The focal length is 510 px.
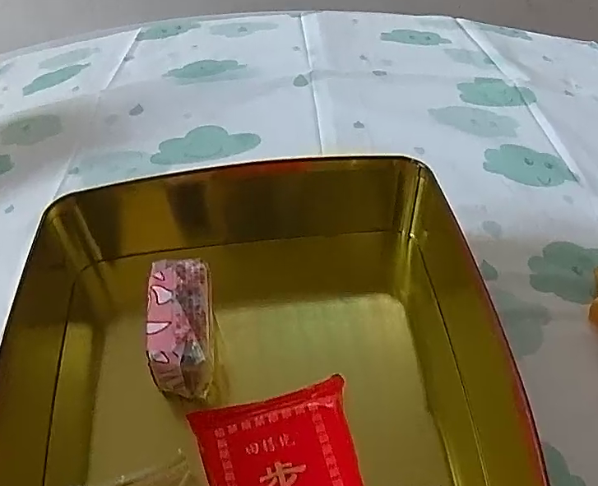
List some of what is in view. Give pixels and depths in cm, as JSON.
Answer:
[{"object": "gold tin", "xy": [439, 315], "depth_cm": 21.9}, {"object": "small pink wrapped cake", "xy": [181, 330], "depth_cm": 18.3}]

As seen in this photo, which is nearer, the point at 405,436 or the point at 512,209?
the point at 405,436

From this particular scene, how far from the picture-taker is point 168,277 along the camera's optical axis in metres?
0.200

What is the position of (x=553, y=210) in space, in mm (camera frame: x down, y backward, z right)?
(-27, -281, 153)

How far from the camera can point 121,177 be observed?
0.308 m

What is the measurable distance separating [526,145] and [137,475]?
1.038ft

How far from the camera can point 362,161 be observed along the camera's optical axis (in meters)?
0.227

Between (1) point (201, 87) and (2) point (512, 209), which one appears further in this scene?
(1) point (201, 87)

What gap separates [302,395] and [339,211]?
3.81 inches

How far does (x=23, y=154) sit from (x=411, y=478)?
34.4cm

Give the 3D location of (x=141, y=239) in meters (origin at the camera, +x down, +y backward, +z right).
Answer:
(-0.003, -0.243, -0.077)

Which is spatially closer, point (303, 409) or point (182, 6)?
point (303, 409)

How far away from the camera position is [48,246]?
8.13 inches

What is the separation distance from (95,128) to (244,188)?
18.8cm

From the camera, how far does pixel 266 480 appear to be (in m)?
0.159

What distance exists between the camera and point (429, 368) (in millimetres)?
206

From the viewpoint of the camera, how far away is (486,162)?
1.023 ft

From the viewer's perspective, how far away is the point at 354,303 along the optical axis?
0.759 feet
